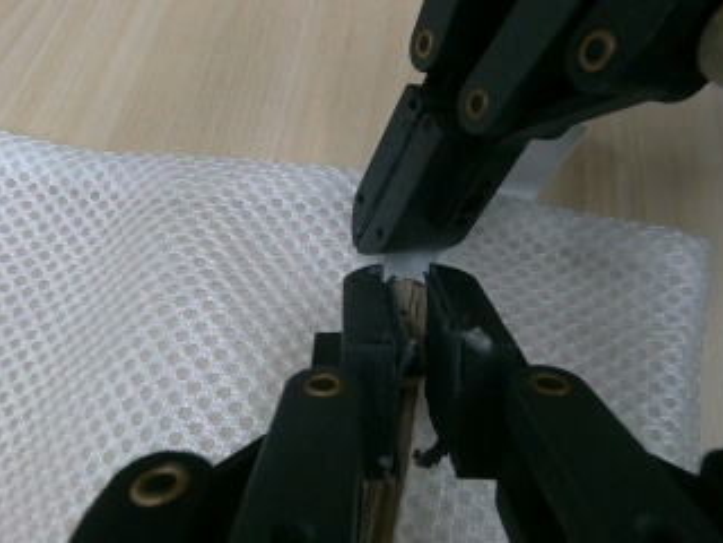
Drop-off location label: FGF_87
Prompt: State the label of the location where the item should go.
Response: The item should go to the location labelled FGF_87.

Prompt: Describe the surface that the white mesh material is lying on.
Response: Light wood-grain tabletop

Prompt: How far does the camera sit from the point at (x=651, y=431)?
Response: About 4.2 in

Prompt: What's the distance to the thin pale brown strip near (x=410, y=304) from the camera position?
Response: About 3.9 in

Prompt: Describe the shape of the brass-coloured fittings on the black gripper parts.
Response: They are small round rings with a hole in the middle.

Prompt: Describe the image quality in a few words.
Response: Slightly soft and grainy

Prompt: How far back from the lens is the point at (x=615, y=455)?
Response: About 2.1 in

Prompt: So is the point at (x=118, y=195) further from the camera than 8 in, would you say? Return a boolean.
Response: False

